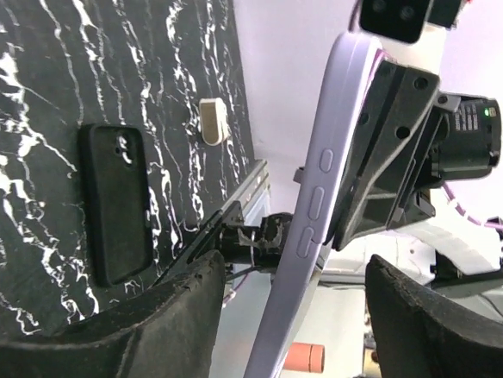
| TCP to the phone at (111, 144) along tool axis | 0.190m |
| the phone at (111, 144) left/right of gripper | left |
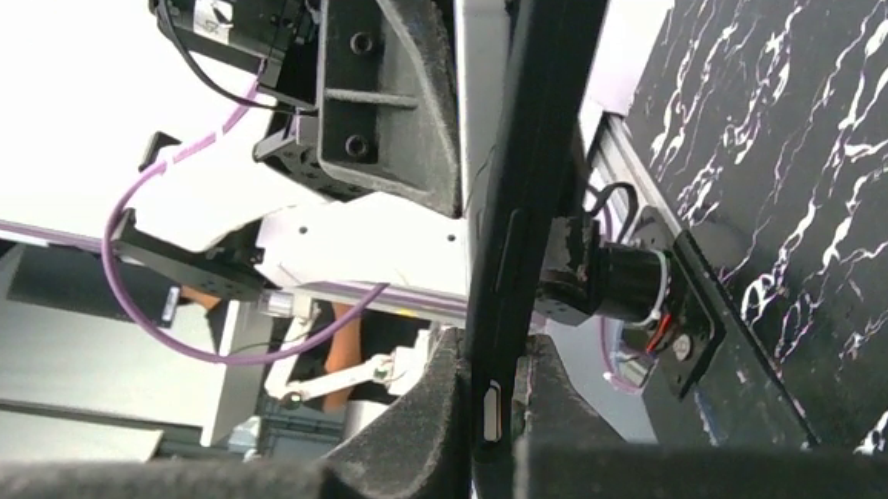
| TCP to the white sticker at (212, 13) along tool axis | 0.157m |
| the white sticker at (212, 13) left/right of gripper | left |
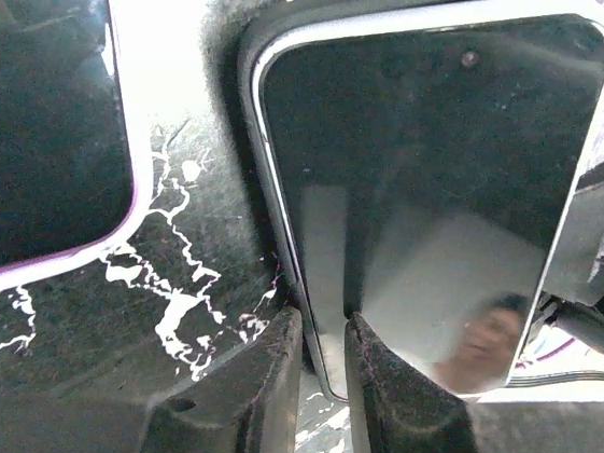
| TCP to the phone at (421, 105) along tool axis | 0.006m |
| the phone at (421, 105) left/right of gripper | right |
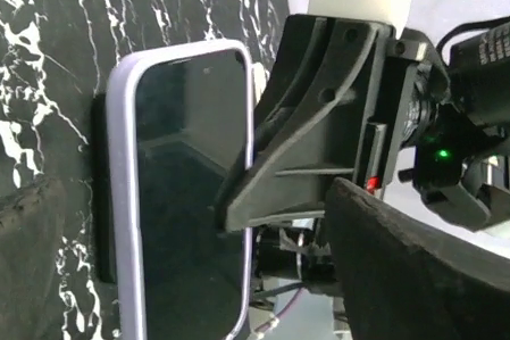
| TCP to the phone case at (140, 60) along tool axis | 0.041m |
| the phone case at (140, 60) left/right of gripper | left |
